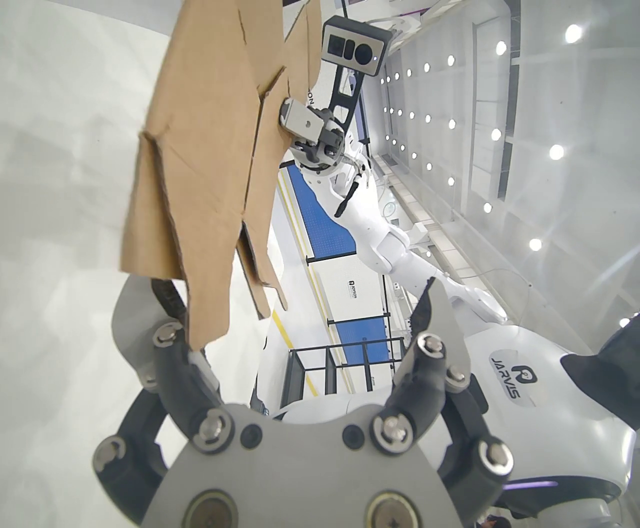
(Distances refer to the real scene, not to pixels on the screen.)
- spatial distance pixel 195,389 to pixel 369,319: 406.0 centimeters
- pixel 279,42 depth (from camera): 13.3 centimeters
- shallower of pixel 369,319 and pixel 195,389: pixel 195,389
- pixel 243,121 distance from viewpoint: 12.1 centimeters
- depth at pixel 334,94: 28.6 centimeters
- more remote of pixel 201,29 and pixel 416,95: pixel 416,95
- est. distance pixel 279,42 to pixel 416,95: 736.1 centimeters
